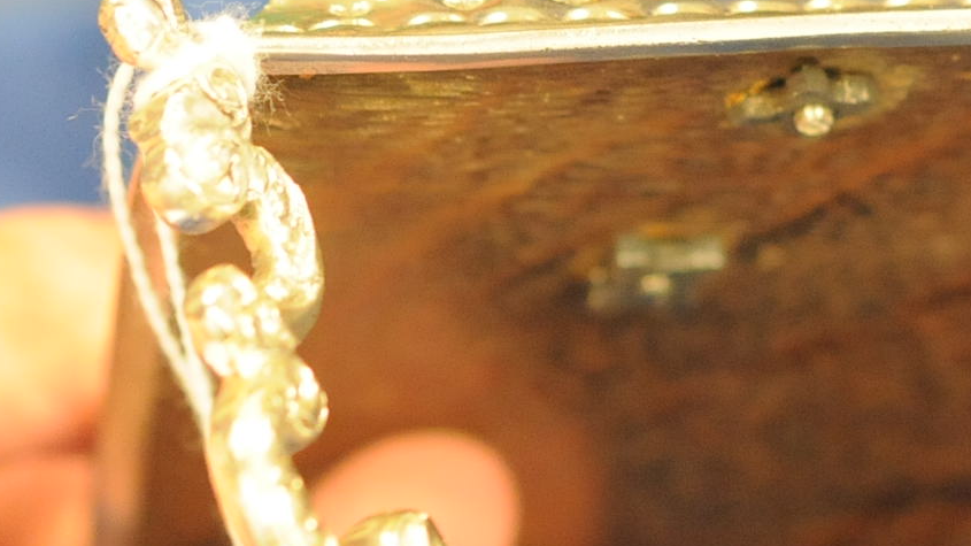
The camera sees the silver scrollwork leg at a depth of 28.3 cm.
Along the camera's viewing axis, the white string is 29.6 cm out.
